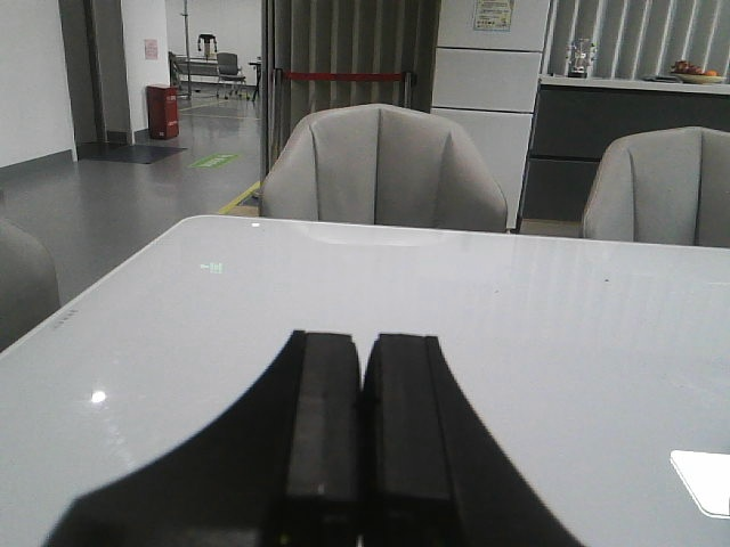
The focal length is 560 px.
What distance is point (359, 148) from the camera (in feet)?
3.849

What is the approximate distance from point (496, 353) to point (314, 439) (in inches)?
18.96

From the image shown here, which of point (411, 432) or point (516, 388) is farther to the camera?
point (516, 388)

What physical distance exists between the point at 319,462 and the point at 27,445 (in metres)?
0.399

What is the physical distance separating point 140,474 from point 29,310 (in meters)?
0.699

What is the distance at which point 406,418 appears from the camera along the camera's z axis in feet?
0.282

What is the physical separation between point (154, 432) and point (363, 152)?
33.54 inches

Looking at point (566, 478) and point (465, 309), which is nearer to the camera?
point (566, 478)

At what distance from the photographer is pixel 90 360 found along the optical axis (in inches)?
19.46

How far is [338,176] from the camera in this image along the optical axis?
116.0 cm

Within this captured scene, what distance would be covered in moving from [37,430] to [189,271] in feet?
1.004

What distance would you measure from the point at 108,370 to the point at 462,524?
47.8 cm

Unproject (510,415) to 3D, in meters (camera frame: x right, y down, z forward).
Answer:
(0.115, 0.133, 0.446)

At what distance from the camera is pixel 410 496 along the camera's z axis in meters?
0.071

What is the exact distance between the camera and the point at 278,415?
0.279 ft

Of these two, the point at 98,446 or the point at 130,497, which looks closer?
the point at 130,497

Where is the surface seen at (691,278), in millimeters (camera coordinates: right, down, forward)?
(436, 41, 755)

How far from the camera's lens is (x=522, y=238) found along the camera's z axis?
2.914ft

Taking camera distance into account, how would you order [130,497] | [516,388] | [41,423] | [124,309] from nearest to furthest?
[130,497] < [41,423] < [516,388] < [124,309]

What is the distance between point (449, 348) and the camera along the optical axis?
54.4cm

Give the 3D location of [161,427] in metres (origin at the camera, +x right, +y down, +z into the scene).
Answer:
(-0.149, 0.131, 0.411)

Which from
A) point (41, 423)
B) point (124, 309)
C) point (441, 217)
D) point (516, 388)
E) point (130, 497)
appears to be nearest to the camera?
point (130, 497)

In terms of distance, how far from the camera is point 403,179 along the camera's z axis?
117.3cm
